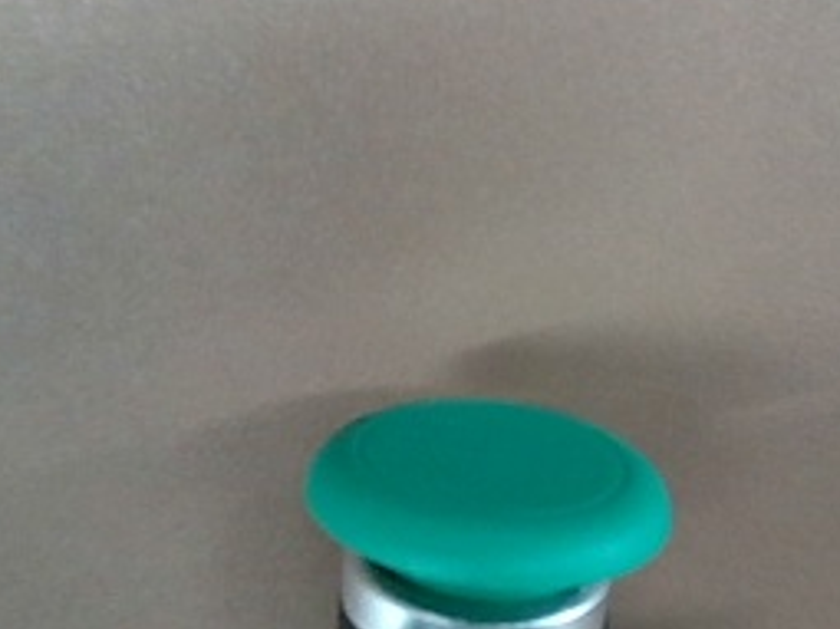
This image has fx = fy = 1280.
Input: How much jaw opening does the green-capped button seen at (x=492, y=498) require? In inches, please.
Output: The green-capped button seen at (x=492, y=498): about 1.5 inches.
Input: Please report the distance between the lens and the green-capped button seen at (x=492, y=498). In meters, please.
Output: Roughly 0.132 meters.
